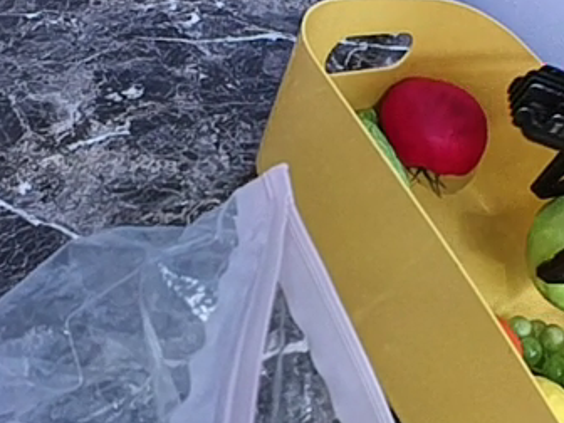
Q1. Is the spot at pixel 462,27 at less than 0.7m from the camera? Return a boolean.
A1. True

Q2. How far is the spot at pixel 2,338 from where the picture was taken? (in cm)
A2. 26cm.

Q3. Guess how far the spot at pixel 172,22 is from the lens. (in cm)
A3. 44cm.

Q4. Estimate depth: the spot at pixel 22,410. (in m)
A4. 0.25m.

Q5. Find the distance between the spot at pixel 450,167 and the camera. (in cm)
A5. 39cm.

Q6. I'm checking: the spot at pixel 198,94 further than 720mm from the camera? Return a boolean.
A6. False

